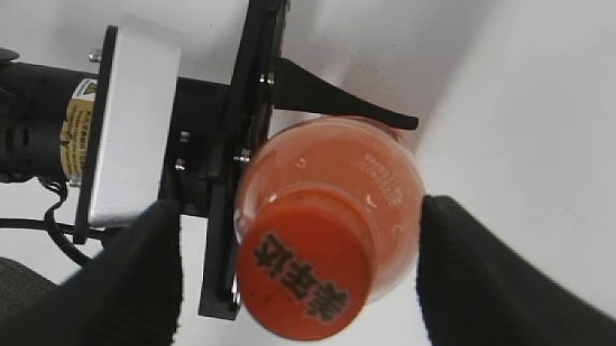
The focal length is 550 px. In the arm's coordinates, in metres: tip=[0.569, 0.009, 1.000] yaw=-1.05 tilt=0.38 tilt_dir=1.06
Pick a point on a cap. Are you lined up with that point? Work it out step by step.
Cap: at (306, 286)
Where the gripper would land: (301, 239)
Offset right in the image ≈ 0.002 m
Offset up in the image ≈ -0.007 m
Image right, in the arm's axes = (cos(yaw), sin(yaw)) = (cos(-1.05), sin(-1.05)) = (0.498, -0.867)
Image up, in the arm's axes = (-sin(yaw), cos(yaw)) = (0.867, 0.498)
Move = offset right × image right + offset up × image up = 0.002 × (0.498, -0.867) + (-0.007) × (0.867, 0.498) = (-0.005, -0.005) m
Target = tip + move = (0.569, 0.009) + (-0.005, -0.005) = (0.564, 0.004) m
Length of the move = √((-0.005)² + (-0.005)²) = 0.007 m
Lined up (within 0.02 m)? 0.007 < 0.02, so yes
